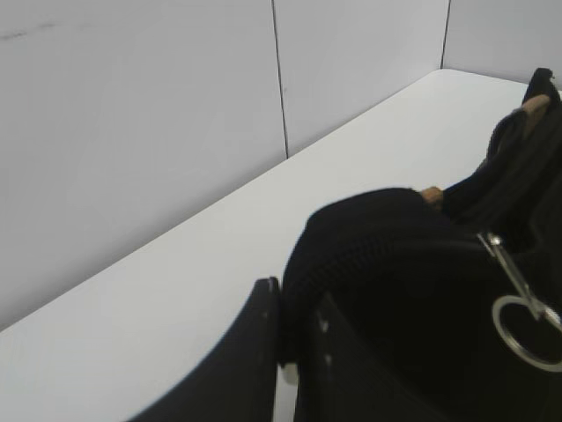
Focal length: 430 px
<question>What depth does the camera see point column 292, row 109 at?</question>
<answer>around 59.9 cm</answer>
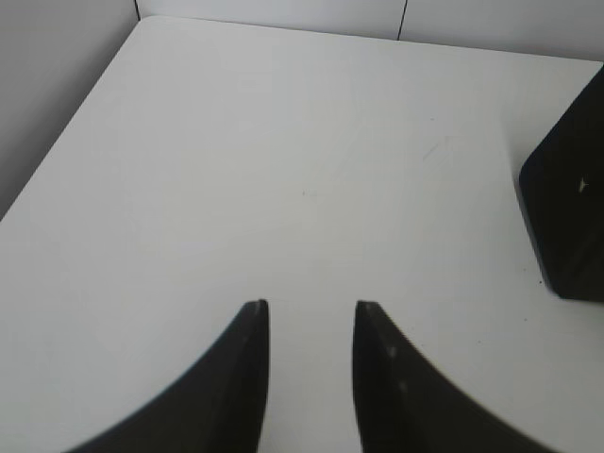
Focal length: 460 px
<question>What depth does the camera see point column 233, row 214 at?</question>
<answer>around 42.5 cm</answer>
